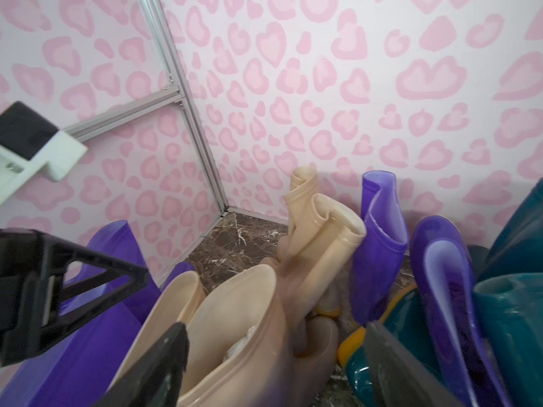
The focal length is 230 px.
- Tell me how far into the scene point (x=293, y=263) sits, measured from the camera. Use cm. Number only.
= 42
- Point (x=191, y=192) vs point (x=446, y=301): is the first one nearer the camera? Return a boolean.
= False
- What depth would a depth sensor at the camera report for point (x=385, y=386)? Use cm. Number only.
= 8
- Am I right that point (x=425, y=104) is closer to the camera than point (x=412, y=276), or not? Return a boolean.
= True
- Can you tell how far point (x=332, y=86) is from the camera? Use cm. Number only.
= 48
